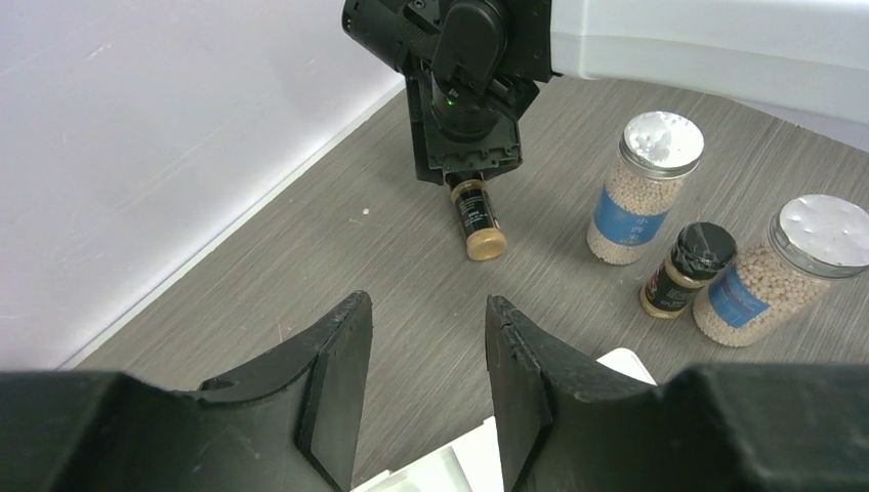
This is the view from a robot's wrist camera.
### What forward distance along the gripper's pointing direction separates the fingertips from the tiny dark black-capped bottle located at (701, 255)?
0.121 meters

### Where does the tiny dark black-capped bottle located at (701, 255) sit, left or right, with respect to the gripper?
right

